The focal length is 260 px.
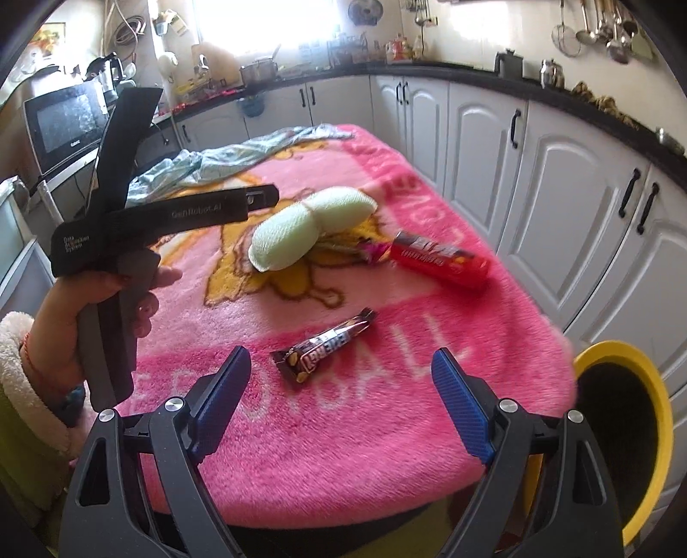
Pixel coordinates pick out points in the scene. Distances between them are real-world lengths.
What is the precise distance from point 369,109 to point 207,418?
1839mm

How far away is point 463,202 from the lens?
984 millimetres

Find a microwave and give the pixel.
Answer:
(64, 122)

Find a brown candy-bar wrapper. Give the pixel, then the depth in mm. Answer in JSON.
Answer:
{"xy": [328, 345], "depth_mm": 182}

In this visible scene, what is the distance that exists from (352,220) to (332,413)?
0.17 meters

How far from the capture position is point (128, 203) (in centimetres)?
46.8

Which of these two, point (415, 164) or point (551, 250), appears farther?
point (415, 164)

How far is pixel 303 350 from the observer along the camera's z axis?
18.1 centimetres

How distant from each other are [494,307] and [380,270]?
0.11 meters

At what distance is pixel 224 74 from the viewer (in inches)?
52.68

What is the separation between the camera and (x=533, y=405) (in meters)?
0.13

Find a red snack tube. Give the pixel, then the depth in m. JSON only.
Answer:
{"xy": [442, 259], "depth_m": 0.209}

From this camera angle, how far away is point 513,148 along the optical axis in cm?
59.8

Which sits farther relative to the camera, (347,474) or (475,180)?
(475,180)

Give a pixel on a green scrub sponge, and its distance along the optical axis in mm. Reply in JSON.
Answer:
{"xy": [307, 227], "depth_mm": 235}

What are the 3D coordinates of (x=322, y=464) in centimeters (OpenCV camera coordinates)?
(-1.1, 11.0, 13.2)

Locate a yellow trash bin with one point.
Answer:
(623, 429)

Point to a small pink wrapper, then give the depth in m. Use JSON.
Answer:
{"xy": [369, 249], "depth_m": 0.240}

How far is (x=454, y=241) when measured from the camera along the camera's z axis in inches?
10.15

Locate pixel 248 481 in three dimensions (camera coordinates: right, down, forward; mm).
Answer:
(-59, 127, 124)

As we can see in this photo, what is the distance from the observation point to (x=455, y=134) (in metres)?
0.85

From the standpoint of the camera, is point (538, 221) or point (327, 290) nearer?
point (327, 290)

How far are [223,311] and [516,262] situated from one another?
0.90 m
